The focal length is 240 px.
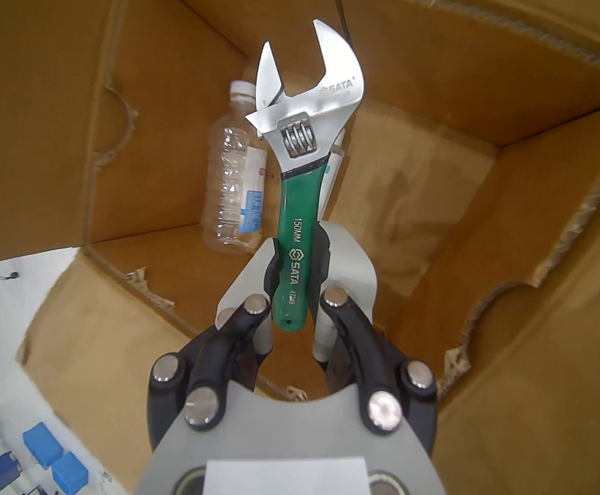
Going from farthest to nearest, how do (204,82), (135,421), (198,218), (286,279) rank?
(198,218), (204,82), (135,421), (286,279)

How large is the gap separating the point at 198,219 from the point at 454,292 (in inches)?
12.18

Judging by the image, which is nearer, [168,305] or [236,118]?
[168,305]

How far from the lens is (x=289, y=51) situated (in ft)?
0.692

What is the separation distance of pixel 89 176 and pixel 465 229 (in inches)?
13.09

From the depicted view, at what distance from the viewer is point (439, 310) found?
0.637 feet

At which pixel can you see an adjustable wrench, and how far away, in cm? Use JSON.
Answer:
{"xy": [301, 151], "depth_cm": 10.4}

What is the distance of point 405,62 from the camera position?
0.507 ft

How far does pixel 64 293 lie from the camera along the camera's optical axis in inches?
7.77

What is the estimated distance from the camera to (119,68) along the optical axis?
0.167 metres

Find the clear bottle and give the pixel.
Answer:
(231, 186)

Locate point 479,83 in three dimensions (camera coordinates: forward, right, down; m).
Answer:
(0.140, 0.114, -0.104)

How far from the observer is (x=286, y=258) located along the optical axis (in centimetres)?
12.4

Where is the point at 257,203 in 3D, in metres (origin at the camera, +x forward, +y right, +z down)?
(0.281, -0.051, -0.052)

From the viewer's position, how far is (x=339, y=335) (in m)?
0.083

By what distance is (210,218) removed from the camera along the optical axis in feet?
0.927

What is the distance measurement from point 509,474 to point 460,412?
3.3cm

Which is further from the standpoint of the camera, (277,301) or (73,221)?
(73,221)

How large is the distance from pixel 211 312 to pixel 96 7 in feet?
0.769
